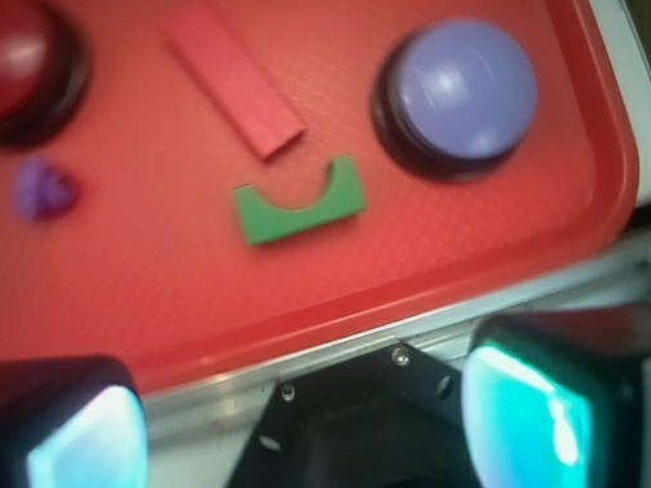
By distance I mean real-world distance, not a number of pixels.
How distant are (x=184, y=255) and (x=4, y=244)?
0.10 metres

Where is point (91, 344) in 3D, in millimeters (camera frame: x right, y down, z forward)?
(-126, 54, 224)

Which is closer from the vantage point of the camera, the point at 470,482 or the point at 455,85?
the point at 470,482

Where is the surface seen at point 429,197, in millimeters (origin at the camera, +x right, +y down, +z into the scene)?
(58, -26, 240)

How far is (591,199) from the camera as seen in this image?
24.8 cm

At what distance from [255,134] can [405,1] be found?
12.0 centimetres

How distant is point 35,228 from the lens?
22.2 cm

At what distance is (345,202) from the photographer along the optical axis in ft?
0.68

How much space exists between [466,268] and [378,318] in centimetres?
5.6

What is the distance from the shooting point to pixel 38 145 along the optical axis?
0.22 metres

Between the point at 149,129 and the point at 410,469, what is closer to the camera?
the point at 410,469

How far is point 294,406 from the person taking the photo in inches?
8.41

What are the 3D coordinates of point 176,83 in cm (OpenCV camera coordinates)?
(-8.2, -8.8, 23.0)

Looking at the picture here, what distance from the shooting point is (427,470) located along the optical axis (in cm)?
15.0

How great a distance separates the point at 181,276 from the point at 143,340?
0.04 m

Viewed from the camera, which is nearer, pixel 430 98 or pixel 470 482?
pixel 470 482

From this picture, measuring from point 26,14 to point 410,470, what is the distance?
0.878 ft

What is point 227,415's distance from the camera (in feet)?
0.74

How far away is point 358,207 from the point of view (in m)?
0.21

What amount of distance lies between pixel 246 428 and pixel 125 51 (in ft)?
0.71

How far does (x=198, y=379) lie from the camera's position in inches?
8.75
